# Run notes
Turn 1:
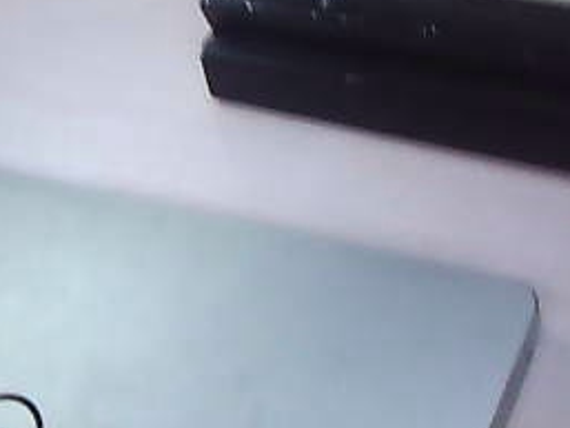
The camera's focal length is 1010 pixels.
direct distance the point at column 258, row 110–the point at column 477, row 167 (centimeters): 10.1
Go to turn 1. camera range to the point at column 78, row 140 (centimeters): 46.6
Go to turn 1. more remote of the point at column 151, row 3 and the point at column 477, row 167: point at column 151, row 3
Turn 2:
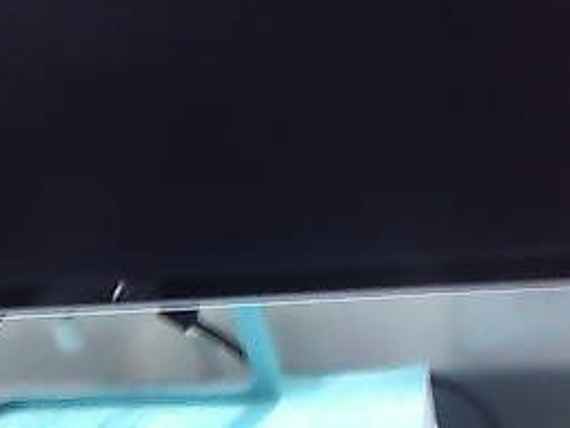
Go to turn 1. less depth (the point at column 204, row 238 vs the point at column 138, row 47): point at column 204, row 238
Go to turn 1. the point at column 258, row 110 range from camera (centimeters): 44.8
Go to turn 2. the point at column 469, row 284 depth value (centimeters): 45.6
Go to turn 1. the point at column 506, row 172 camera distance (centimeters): 39.4
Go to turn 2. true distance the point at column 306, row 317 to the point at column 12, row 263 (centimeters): 22.3
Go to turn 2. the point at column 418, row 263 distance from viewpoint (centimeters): 45.7
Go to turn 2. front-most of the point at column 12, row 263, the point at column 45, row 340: point at column 12, row 263
